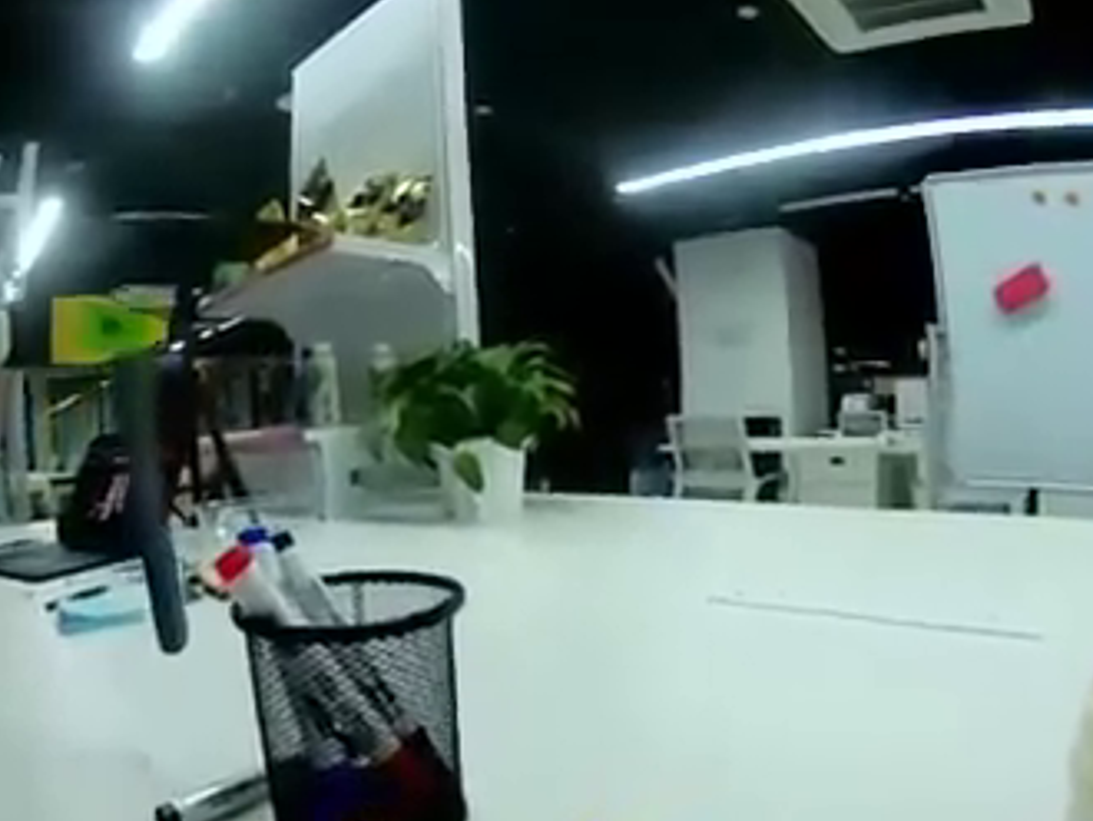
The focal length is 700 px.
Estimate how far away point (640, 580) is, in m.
0.682
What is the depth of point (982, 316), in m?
1.003
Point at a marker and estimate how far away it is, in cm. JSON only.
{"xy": [236, 796], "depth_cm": 27.0}
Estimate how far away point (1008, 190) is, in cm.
91.2
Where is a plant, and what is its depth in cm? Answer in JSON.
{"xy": [465, 392], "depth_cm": 109.0}
